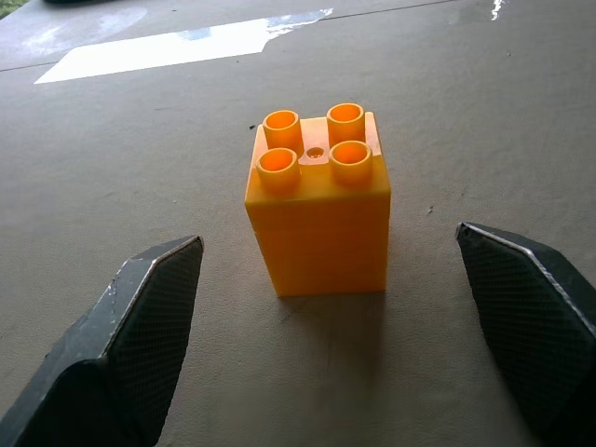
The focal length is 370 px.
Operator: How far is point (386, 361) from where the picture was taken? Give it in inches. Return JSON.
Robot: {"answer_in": 3.5}
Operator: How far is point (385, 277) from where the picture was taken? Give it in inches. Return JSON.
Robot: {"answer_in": 3.9}
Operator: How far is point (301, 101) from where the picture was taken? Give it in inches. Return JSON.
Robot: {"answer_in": 7.2}
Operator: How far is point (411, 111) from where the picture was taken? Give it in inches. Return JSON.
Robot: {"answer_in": 6.3}
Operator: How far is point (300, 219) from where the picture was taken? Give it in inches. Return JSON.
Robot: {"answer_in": 3.3}
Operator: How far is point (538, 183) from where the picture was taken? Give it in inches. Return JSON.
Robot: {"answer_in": 4.7}
